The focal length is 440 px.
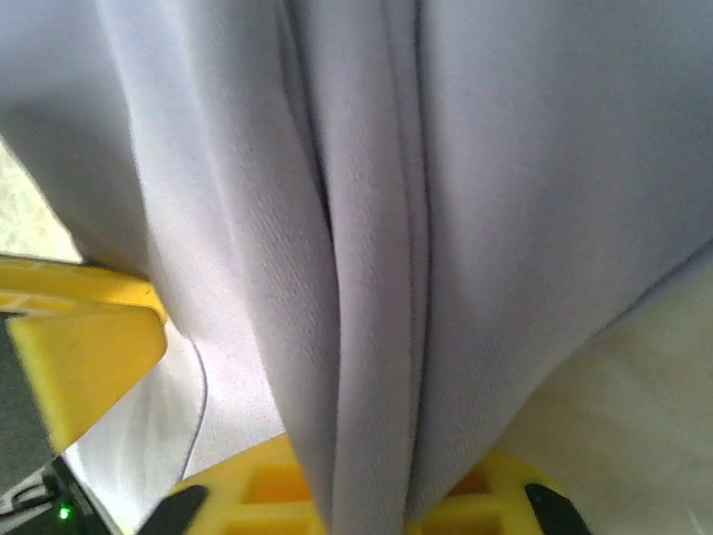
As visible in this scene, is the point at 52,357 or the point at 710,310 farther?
the point at 52,357

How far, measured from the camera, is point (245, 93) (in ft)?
0.210

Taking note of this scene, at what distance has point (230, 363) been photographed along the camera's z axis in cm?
11.9

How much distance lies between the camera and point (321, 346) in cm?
6.4

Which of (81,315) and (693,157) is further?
(81,315)

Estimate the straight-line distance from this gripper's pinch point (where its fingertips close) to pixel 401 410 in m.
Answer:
0.036

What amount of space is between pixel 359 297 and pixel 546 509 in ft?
0.124

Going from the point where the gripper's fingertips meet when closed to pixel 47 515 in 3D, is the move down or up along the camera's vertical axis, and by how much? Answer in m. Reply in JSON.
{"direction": "down", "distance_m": 0.174}

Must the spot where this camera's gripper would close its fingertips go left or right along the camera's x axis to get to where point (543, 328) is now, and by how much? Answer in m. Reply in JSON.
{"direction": "right", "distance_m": 0.029}

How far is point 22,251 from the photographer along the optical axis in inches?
13.00

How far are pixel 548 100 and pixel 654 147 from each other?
0.017 meters

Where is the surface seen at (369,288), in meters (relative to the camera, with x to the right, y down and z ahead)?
(0.002, 0.002, 0.062)

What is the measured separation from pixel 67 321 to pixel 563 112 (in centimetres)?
11.5

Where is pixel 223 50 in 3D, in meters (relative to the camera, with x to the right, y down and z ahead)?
(-0.020, -0.033, 0.064)

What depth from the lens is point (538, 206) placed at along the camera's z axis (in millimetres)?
67

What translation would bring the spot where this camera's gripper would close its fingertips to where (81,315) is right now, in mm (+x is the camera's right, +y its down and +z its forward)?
(-70, -24, 16)

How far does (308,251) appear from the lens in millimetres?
64

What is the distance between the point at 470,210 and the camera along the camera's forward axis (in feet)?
0.219

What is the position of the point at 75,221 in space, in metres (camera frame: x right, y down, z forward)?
(-0.102, -0.019, 0.158)

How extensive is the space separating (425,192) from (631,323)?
3.9cm

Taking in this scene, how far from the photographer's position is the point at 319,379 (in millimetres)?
65

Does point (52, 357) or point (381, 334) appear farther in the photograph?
point (52, 357)

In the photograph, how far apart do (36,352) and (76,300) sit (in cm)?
2.4

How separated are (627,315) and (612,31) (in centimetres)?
4.3

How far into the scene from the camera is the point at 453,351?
0.066 meters
